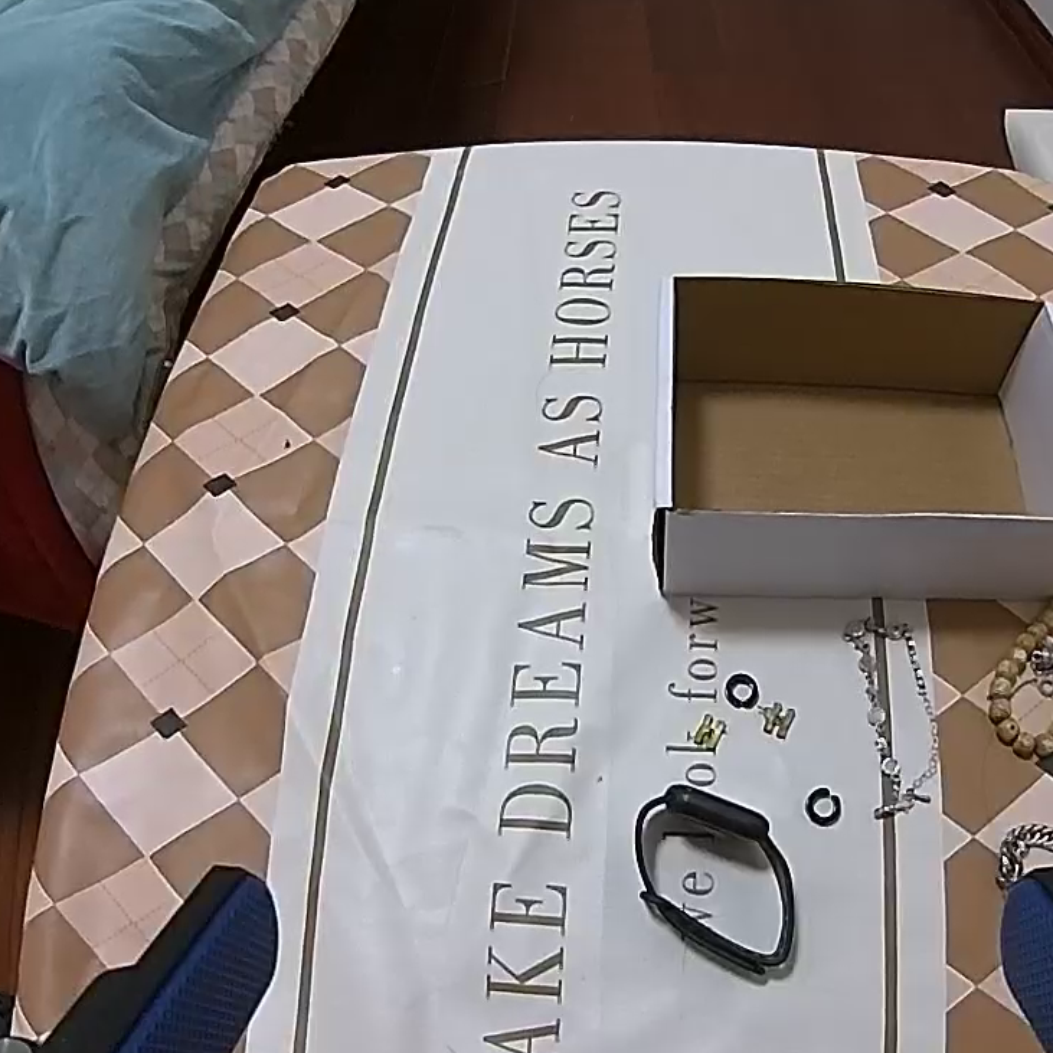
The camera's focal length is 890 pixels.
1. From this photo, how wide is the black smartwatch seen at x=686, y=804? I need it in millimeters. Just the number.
65
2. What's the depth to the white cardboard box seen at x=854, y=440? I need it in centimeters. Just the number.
40
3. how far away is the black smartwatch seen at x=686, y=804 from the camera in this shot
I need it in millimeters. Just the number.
311
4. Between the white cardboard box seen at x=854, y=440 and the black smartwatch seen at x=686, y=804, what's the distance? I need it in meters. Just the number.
0.20
